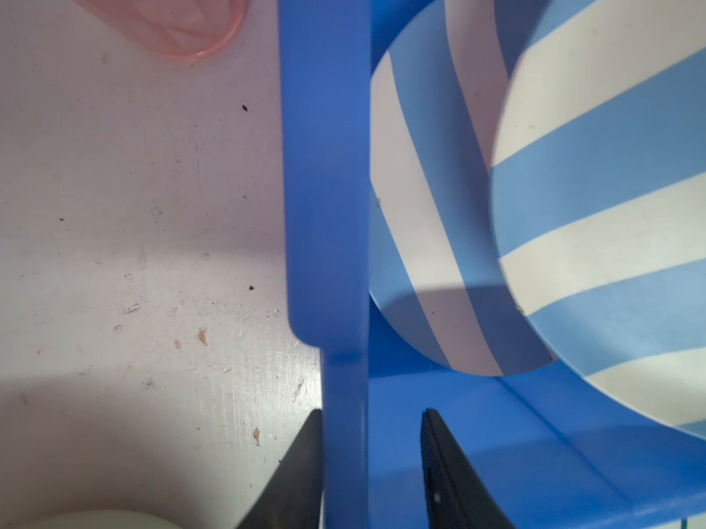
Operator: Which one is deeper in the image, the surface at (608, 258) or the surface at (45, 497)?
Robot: The surface at (45, 497).
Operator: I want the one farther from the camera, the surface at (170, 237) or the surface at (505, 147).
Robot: The surface at (170, 237).
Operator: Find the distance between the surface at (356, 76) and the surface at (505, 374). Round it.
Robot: Approximately 17 centimeters.
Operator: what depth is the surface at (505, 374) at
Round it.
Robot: Approximately 17 centimeters.
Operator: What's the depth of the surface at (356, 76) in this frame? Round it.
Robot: Approximately 6 centimeters.
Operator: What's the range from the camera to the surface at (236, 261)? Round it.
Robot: Approximately 16 centimeters.
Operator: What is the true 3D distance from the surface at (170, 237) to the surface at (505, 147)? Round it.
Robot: Approximately 16 centimeters.
